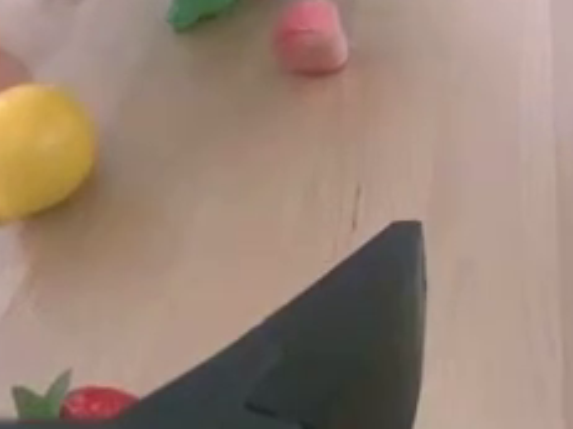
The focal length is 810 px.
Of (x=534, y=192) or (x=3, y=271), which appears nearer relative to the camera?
(x=534, y=192)

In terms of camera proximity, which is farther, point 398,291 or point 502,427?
point 502,427

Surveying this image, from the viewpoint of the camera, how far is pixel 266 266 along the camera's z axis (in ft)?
0.971

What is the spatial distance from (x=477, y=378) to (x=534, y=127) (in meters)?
0.115

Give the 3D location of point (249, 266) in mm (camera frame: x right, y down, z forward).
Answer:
(-11, 18, 298)

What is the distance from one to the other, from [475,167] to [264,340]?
0.803 feet

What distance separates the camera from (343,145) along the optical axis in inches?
12.97

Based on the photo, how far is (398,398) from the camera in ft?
0.287

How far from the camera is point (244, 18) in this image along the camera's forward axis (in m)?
0.402

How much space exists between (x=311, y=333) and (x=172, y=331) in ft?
0.710

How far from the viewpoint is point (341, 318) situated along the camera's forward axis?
0.256 ft

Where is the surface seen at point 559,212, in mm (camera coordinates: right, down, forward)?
(99, 0, 283)

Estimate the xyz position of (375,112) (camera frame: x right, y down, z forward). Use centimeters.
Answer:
(3.8, -4.3, 33.8)

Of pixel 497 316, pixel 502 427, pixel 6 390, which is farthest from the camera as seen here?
pixel 6 390

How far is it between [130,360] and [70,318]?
3.1 cm

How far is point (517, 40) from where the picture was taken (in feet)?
1.153

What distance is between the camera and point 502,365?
0.249 m

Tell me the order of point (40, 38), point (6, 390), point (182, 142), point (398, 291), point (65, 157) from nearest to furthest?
point (398, 291), point (6, 390), point (65, 157), point (182, 142), point (40, 38)

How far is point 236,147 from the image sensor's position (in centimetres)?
34.1

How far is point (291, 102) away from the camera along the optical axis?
0.352 m

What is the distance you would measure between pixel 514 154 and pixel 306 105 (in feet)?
0.307

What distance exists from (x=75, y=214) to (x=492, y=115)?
0.545ft

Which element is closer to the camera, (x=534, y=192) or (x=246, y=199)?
(x=534, y=192)
